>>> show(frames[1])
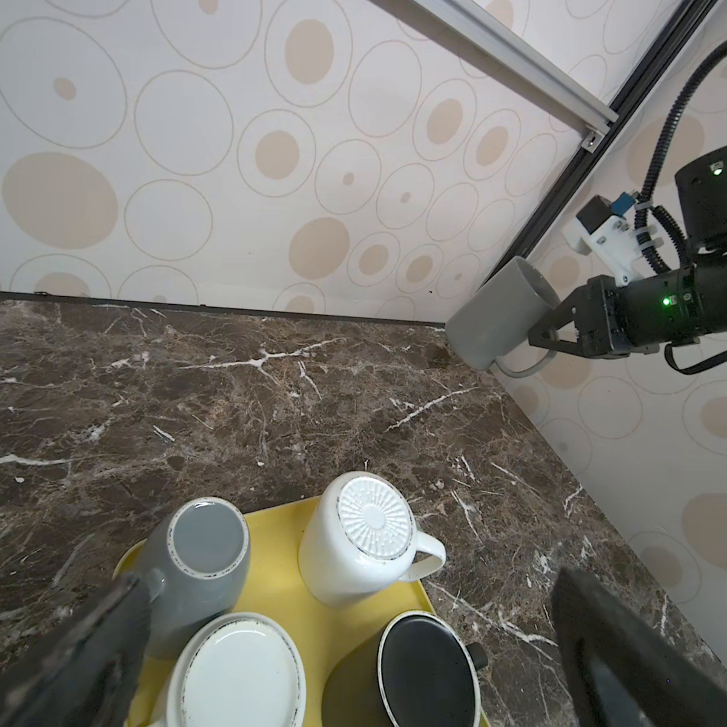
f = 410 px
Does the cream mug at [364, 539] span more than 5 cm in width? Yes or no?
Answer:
Yes.
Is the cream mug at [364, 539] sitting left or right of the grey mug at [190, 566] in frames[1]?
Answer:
right
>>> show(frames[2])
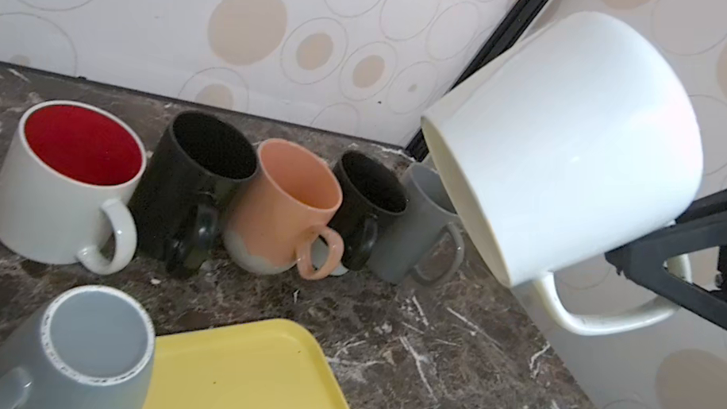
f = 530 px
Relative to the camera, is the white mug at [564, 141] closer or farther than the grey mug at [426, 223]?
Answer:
closer
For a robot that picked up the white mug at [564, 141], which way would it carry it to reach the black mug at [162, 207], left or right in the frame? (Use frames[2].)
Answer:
left
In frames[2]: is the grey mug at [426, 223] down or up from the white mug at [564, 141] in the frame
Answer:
down
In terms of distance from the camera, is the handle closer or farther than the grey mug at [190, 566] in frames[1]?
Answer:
farther
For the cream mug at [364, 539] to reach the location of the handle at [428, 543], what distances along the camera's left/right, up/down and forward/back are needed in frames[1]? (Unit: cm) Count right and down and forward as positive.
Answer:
5.8, 1.7, 3.3
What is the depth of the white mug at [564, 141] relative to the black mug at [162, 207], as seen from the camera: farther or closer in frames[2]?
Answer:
closer
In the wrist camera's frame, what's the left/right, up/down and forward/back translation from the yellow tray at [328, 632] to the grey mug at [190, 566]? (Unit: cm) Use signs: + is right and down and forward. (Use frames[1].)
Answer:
-7.8, -10.3, -10.6
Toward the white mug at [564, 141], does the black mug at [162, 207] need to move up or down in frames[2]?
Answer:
up
